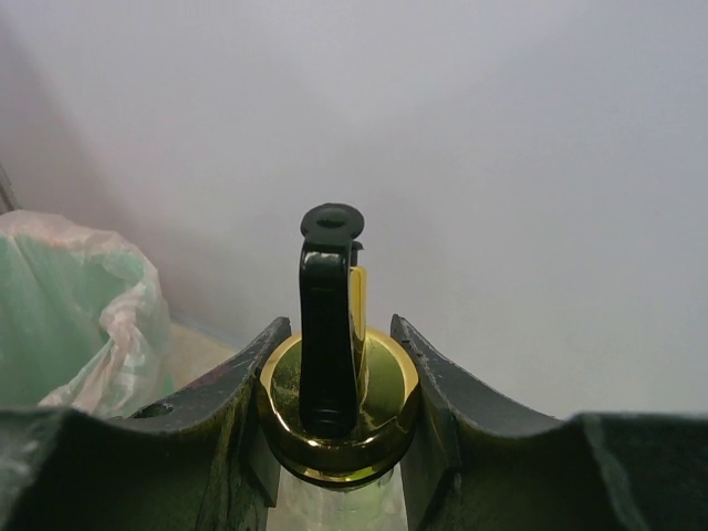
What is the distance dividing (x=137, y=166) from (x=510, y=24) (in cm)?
47.4

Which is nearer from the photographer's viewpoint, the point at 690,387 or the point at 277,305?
the point at 690,387

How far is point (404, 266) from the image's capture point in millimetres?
468

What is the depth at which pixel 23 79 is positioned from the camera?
555 mm

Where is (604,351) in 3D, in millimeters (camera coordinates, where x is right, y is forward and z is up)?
(245, 420, -80)

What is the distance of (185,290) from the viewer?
26.97 inches

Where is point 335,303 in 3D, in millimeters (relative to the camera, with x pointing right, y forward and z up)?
(-4, 91, -7)

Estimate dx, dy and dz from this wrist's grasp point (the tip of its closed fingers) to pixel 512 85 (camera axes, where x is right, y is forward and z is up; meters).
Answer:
(0.123, 0.173, 0.157)

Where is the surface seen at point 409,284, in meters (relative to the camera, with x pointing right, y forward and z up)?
(0.062, 0.481, -0.017)

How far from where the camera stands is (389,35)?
34.0cm

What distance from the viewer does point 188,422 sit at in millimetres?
67

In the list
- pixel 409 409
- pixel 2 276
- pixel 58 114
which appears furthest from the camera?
pixel 58 114

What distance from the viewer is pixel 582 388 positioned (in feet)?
1.51

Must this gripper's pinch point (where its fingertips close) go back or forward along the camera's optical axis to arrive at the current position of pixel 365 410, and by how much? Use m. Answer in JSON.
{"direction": "back", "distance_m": 0.050}

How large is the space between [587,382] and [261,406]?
452 mm

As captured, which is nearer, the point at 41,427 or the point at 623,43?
the point at 41,427

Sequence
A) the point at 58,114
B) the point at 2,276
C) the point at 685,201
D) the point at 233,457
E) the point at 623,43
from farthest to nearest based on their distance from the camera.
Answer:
the point at 58,114 → the point at 2,276 → the point at 685,201 → the point at 623,43 → the point at 233,457

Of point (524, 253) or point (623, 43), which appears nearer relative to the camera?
point (623, 43)

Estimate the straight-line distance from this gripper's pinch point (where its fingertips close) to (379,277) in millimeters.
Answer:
346

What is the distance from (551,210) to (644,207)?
6.6 centimetres

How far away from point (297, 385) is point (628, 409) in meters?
0.47

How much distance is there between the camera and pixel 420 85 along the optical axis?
1.153 ft

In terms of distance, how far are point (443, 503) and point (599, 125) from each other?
1.062 feet

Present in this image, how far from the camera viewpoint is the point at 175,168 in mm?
536

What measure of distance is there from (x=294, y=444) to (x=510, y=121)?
317 mm

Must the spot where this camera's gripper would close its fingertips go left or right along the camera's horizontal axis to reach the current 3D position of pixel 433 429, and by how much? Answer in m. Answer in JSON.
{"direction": "right", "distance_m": 0.018}

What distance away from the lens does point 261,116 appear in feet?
1.43
